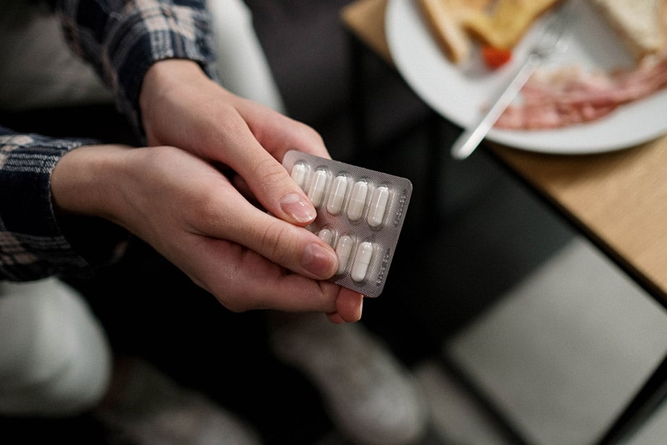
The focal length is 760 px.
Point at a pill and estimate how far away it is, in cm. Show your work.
Pixel: (378, 206)
Edge pixels: (372, 227), (383, 185)
Apparent size = sqrt((383 - 372)^2 + (227 - 185)^2) = 43 px
Physical size: about 2.0 cm
Depth = focal length * physical size / apparent size = 760 * 2.0 / 43 = 35.3 cm
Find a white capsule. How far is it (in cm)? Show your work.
Pixel: (337, 195)
Edge pixels: (332, 214), (342, 174)
Apparent size = sqrt((342 - 332)^2 + (214 - 174)^2) = 41 px
Physical size: about 2.0 cm
Depth = focal length * physical size / apparent size = 760 * 2.0 / 41 = 37.1 cm
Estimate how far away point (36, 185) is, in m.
0.391
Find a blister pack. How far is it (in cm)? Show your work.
Pixel: (353, 215)
Edge pixels: (312, 154), (385, 279)
Apparent size = sqrt((385 - 312)^2 + (279 - 154)^2) = 145 px
Physical size: about 6.9 cm
Depth = focal length * physical size / apparent size = 760 * 6.9 / 145 = 36.2 cm
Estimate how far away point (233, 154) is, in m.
0.372
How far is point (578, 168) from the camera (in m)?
0.446
